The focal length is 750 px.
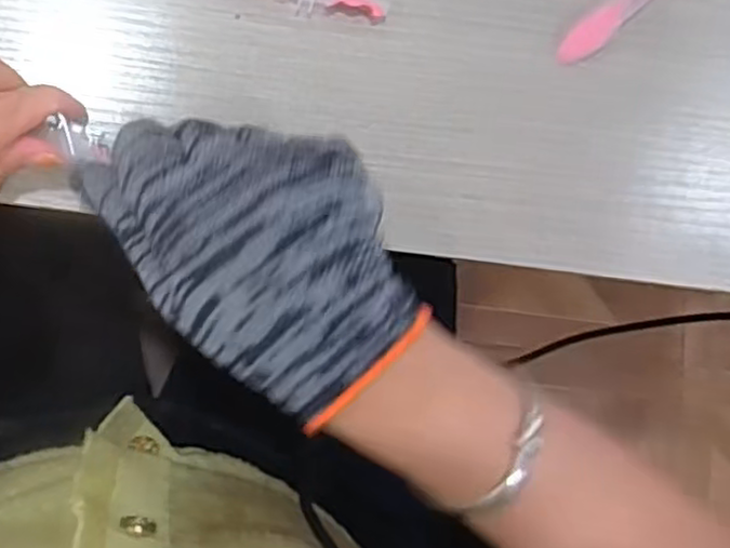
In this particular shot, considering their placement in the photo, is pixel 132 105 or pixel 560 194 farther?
pixel 560 194

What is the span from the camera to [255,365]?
26.4 centimetres

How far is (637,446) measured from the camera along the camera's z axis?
49.76 inches

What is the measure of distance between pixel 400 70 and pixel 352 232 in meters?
0.100

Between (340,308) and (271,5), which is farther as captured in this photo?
(271,5)

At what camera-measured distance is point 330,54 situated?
1.043 ft

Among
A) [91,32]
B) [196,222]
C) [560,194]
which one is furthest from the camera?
[560,194]

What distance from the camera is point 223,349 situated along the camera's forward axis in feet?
0.861

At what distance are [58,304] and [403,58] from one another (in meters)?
0.347

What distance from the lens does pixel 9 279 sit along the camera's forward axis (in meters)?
0.524

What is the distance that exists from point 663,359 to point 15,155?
1.164 metres

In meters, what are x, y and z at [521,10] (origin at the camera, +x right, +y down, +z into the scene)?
(0.067, -0.119, 0.341)

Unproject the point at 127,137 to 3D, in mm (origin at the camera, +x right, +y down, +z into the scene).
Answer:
(-86, -49, 255)

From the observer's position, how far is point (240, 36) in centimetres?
30.7

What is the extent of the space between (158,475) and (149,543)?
0.067m

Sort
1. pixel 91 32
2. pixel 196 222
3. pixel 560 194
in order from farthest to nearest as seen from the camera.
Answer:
pixel 560 194
pixel 91 32
pixel 196 222

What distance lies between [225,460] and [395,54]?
0.232 meters

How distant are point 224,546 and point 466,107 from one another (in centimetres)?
20.7

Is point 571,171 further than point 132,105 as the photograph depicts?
Yes

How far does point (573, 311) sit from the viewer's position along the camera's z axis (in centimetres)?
119.1

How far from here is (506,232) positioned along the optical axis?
342 millimetres

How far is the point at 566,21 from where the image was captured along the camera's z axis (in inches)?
13.59

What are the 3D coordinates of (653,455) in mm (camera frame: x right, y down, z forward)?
(397, 248, 1251)
